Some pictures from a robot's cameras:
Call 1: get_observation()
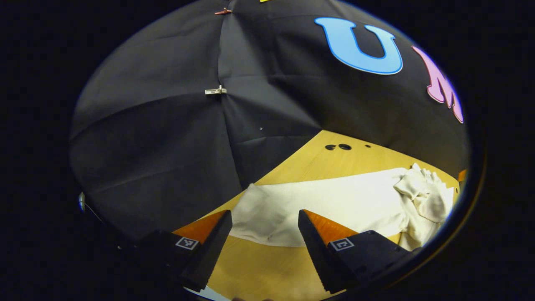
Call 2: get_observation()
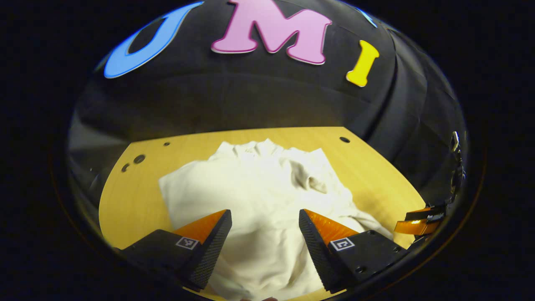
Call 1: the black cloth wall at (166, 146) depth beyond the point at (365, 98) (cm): 7.2
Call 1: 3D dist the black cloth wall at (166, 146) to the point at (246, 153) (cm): 38.3
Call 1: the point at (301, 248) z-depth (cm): 15.9
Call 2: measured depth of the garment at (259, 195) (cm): 29.5
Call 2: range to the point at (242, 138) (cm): 45.5
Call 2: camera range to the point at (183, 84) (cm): 26.3
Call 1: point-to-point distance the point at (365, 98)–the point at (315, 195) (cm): 43.4
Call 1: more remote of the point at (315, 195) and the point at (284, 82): point at (284, 82)
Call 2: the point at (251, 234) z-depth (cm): 21.0
